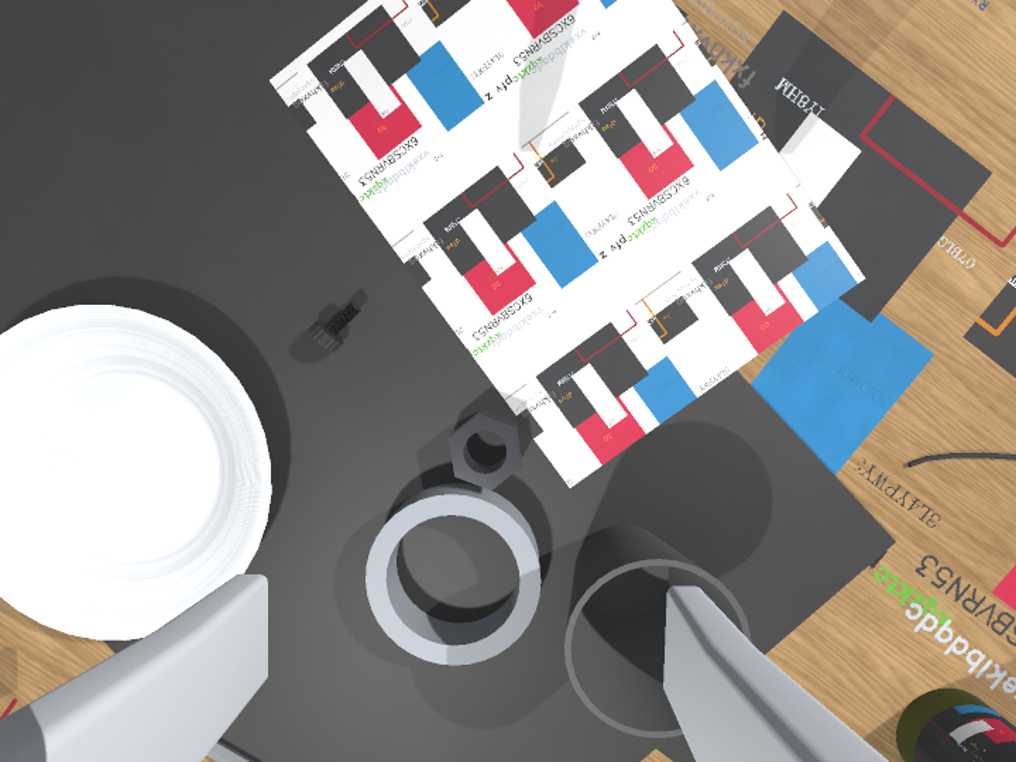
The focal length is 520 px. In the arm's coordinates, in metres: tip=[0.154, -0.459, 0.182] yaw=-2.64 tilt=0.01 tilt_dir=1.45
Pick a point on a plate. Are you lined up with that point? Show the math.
Plate: at (122, 472)
Spot straight below the gripper: (502, 448)
Offset right in the image ≈ -0.230 m
Offset up in the image ≈ -0.021 m
Image right, in the arm's axes = (cos(yaw), sin(yaw)) = (cos(-2.64), sin(-2.64)) = (-0.877, -0.481)
Image up, in the arm's axes = (-sin(yaw), cos(yaw)) = (0.481, -0.877)
Move = offset right × image right + offset up × image up = -0.230 × (-0.877, -0.481) + (-0.021) × (0.481, -0.877) = (0.192, 0.129) m
Goal = tip + move = (0.154, -0.459) + (0.192, 0.129) = (0.346, -0.330) m
Length of the move = √(0.192² + 0.129²) = 0.231 m
Lined up (within 0.02 m)? 0.231 ≥ 0.02, so no
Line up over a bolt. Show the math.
Bolt: at (333, 328)
Spot straight below the gripper: (502, 448)
Offset right in the image ≈ -0.098 m
Offset up in the image ≈ 0.069 m
Image right, in the arm's axes = (cos(yaw), sin(yaw)) = (cos(-2.64), sin(-2.64)) = (-0.877, -0.481)
Image up, in the arm's axes = (-sin(yaw), cos(yaw)) = (0.481, -0.877)
Move = offset right × image right + offset up × image up = -0.098 × (-0.877, -0.481) + 0.069 × (0.481, -0.877) = (0.119, -0.013) m
Goal = tip + move = (0.154, -0.459) + (0.119, -0.013) = (0.273, -0.472) m
Length of the move = √(0.119² + (-0.013)²) = 0.120 m
Lined up before the move (within 0.02 m)? 0.120 ≥ 0.02, so no
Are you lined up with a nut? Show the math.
Nut: at (479, 470)
Spot straight below the gripper: (502, 448)
Offset right in the image ≈ -0.012 m
Offset up in the image ≈ -0.010 m
Image right, in the arm's axes = (cos(yaw), sin(yaw)) = (cos(-2.64), sin(-2.64)) = (-0.877, -0.481)
Image up, in the arm's axes = (-sin(yaw), cos(yaw)) = (0.481, -0.877)
Move = offset right × image right + offset up × image up = -0.012 × (-0.877, -0.481) + (-0.010) × (0.481, -0.877) = (0.006, 0.015) m
Goal = tip + move = (0.154, -0.459) + (0.006, 0.015) = (0.160, -0.444) m
Length of the move = √(0.006² + 0.015²) = 0.016 m
Lined up (within 0.02 m)? 0.016 < 0.02, so yes
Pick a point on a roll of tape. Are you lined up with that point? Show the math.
Roll of tape: at (428, 628)
Spot straight below the gripper: (502, 448)
Offset right in the image ≈ -0.040 m
Offset up in the image ≈ -0.107 m
Image right, in the arm's axes = (cos(yaw), sin(yaw)) = (cos(-2.64), sin(-2.64)) = (-0.877, -0.481)
Image up, in the arm's axes = (-sin(yaw), cos(yaw)) = (0.481, -0.877)
Move = offset right × image right + offset up × image up = -0.040 × (-0.877, -0.481) + (-0.107) × (0.481, -0.877) = (-0.016, 0.113) m
Goal = tip + move = (0.154, -0.459) + (-0.016, 0.113) = (0.138, -0.346) m
Length of the move = √((-0.016)² + 0.113²) = 0.114 m
Lined up (within 0.02 m)? 0.114 ≥ 0.02, so no
